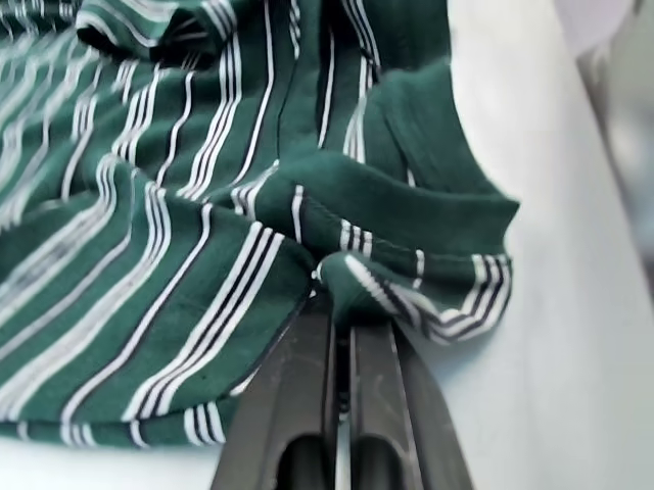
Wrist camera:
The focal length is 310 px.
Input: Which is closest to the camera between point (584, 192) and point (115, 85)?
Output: point (584, 192)
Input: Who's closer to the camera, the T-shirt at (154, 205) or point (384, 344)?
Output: point (384, 344)
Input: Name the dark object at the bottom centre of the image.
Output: The gripper's fingers
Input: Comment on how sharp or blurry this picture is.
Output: The image is somewhat soft, with noticeable blur toward the left and right edges.
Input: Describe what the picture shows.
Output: A dark gripper is pinching the edge of a green garment with black and white stripes, which lies crumpled on a white surface.
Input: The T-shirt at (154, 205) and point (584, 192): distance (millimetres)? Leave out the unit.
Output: 173
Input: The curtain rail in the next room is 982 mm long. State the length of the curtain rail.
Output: The curtain rail is 982 mm long.
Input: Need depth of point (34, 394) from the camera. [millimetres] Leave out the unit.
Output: 122
